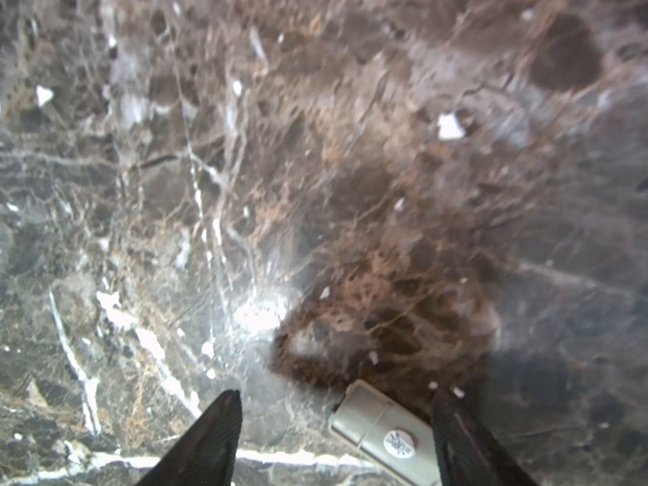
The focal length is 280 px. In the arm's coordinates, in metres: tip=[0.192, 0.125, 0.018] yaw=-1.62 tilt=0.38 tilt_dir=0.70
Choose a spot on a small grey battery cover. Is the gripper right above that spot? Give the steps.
Small grey battery cover: at (369, 422)
Where the gripper would land: (337, 386)
Gap right in the image ≈ 0.011 m
Gap up in the image ≈ -0.009 m
Image right, in the arm's axes = (cos(yaw), sin(yaw)) = (cos(-1.62), sin(-1.62)) = (-0.049, -0.999)
Image up, in the arm's axes = (-sin(yaw), cos(yaw)) = (0.999, -0.049)
Move = gap right × image right + gap up × image up = 0.011 × (-0.049, -0.999) + (-0.009) × (0.999, -0.049) = (-0.010, -0.011) m
New position = tip + move = (0.192, 0.125) + (-0.010, -0.011) = (0.182, 0.114) m
Length of the move = √((-0.010)² + (-0.011)²) = 0.015 m
Lined up (within 0.02 m)? 0.015 < 0.02, so yes
